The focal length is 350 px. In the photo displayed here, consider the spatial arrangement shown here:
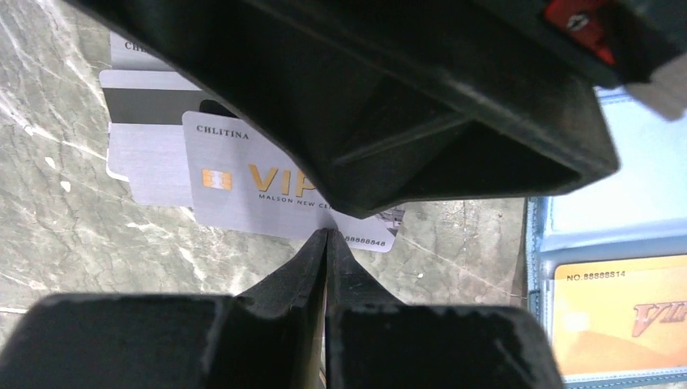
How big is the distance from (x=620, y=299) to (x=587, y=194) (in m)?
0.053

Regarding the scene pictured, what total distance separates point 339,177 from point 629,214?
129mm

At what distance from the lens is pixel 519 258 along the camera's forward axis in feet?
0.524

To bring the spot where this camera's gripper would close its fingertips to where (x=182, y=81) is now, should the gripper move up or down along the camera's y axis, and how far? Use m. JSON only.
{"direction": "up", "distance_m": 0.059}

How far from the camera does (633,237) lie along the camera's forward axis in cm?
14.6

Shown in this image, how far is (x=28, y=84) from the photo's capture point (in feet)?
0.423

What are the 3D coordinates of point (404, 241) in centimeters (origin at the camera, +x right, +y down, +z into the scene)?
(2.8, 2.0, 15.6)

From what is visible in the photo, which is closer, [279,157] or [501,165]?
[501,165]

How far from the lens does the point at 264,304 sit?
72 mm

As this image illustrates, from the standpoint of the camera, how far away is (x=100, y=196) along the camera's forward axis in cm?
14.6

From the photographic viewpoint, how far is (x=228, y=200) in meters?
0.144

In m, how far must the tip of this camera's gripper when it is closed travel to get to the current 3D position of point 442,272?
0.057

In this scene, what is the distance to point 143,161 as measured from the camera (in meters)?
0.139

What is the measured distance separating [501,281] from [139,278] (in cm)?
17.0

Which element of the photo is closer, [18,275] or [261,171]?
[261,171]

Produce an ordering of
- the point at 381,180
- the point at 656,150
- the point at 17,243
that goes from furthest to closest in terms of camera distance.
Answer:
the point at 17,243 → the point at 656,150 → the point at 381,180

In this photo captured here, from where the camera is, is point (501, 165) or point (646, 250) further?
point (646, 250)

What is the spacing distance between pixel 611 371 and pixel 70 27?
262 millimetres

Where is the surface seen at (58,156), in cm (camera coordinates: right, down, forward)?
(-11.5, -1.6, 14.0)

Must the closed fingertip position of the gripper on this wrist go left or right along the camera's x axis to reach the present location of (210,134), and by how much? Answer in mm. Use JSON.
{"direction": "left", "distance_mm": 43}

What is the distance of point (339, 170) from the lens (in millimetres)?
87

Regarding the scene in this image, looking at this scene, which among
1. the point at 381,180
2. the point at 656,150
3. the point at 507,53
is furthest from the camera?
the point at 656,150

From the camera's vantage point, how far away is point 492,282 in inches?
6.48

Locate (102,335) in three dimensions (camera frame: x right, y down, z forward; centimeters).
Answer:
(-2.2, 1.3, 3.2)

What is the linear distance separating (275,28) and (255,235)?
4.42 inches

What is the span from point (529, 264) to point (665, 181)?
59 mm

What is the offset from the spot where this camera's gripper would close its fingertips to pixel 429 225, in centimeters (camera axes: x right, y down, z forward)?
(4.4, -0.5, 0.4)
